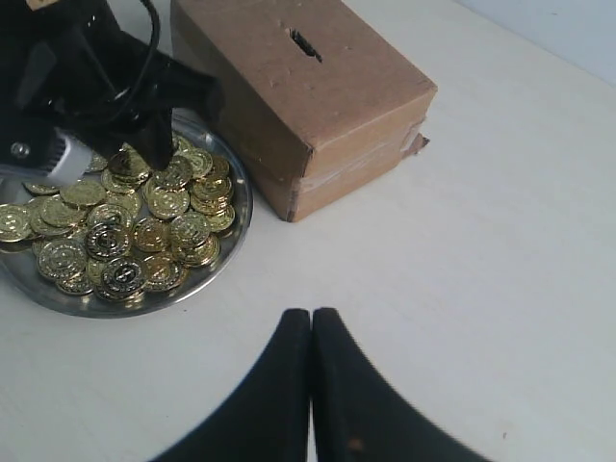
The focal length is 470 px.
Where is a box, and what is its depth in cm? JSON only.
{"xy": [318, 107], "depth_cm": 34.9}
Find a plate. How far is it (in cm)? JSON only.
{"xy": [229, 236], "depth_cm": 38.7}
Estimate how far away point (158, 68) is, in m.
0.276
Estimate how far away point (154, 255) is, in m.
0.369
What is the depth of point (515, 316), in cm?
39.9
